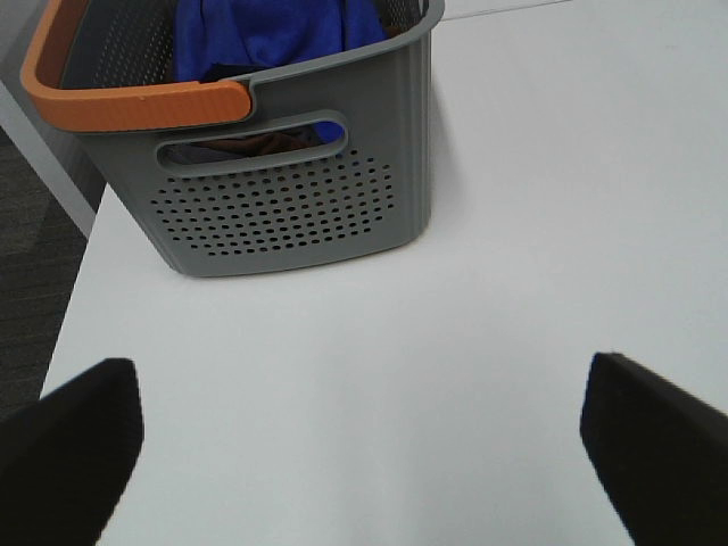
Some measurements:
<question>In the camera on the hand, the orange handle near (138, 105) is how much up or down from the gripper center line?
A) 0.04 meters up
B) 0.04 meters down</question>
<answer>A</answer>
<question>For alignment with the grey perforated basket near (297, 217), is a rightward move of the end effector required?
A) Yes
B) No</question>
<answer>B</answer>
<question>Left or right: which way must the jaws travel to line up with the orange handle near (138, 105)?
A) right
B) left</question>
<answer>B</answer>
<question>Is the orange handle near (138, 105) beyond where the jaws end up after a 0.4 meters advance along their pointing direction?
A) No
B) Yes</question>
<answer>A</answer>
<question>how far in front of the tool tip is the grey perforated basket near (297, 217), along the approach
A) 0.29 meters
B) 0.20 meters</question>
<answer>A</answer>
